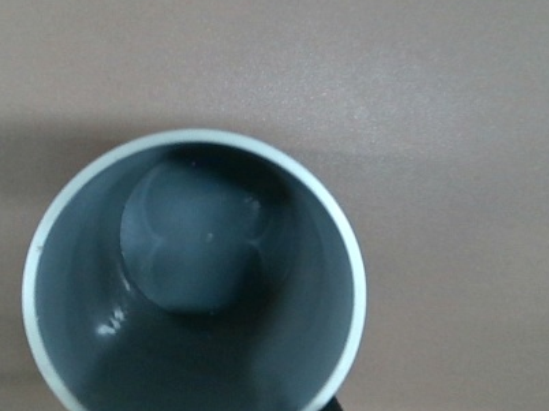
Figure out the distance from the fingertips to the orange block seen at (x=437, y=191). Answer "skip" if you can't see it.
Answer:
skip
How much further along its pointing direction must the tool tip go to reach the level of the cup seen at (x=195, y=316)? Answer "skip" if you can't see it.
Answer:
To be level with the cup seen at (x=195, y=316), the gripper must still advance 0.046 m.
